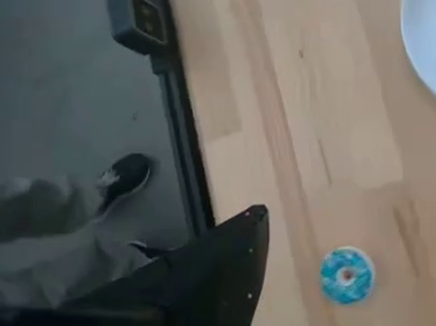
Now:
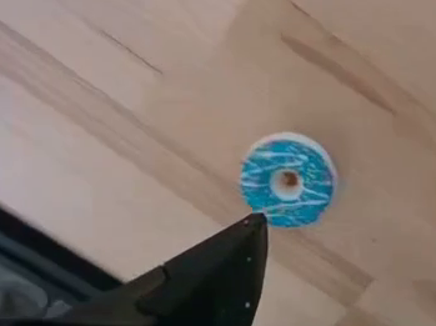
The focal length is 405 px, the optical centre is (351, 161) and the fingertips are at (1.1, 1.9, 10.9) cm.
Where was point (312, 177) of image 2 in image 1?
[361, 282]
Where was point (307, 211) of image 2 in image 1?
[344, 297]
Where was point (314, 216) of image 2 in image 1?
[345, 301]
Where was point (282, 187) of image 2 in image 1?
[342, 276]
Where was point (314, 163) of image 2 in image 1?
[366, 276]
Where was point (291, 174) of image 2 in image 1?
[351, 273]
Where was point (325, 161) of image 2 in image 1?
[372, 280]
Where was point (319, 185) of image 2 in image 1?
[361, 288]
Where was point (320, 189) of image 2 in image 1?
[360, 290]
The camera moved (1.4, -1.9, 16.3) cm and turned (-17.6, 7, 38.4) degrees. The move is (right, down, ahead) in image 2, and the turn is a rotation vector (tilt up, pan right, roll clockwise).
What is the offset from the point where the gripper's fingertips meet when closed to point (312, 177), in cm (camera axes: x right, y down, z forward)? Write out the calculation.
In image 1: (361, 282)
Lens distortion: small
With the camera's turn undone = (361, 282) rotated by (17.6, -7, -38.4) degrees = (346, 148)
Shift in x = 346 - 312 = 34 px
Pixels from centre = 346 - 351 = -5 px
Depth = (focal length * move right - pixels from centre * move ahead) / shift = (405 * 1.4 - (-5) * 16.3) / 34 = (567 - (-81.5)) / 34 = 648.5 / 34 = 19.1 cm
Right of the camera = (x - centre x) * depth / focal length = (312 - 351) * 19.1 / 405 = -1.8 cm
Down from the camera = (y - centre y) * depth / focal length = (177 - 161) * 19.1 / 405 = 0.8 cm
Offset = (right, down, depth) - fingertips = (-1.8, 0.8, 19.1) - (1.1, 1.9, 10.9) = (-2.9, -1.1, 8.2) cm
Is that point where the fingertips would close? no
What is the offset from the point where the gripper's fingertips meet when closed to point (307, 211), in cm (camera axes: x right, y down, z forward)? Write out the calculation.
In image 1: (344, 297)
Lens distortion: small
With the camera's turn undone = (344, 297) rotated by (17.6, -7, -38.4) degrees = (342, 168)
Shift in y = 168 - 211 = -43 px
Pixels from centre = 168 - 161 = 7 px
Depth = (focal length * move down - pixels from centre * move ahead) / shift = (405 * (-1.9) - 7 * 16.3) / (-43) = (-769.5 - 114.1) / (-43) = -883.6 / (-43) = 20.5 cm
Right of the camera = (x - centre x) * depth / focal length = (307 - 351) * 20.5 / 405 = -2.2 cm
Down from the camera = (y - centre y) * depth / focal length = (211 - 161) * 20.5 / 405 = 2.5 cm
Offset = (right, down, depth) - fingertips = (-2.2, 2.5, 20.5) - (1.1, 1.9, 10.9) = (-3.3, 0.6, 9.6) cm
Is that point where the fingertips would close? no
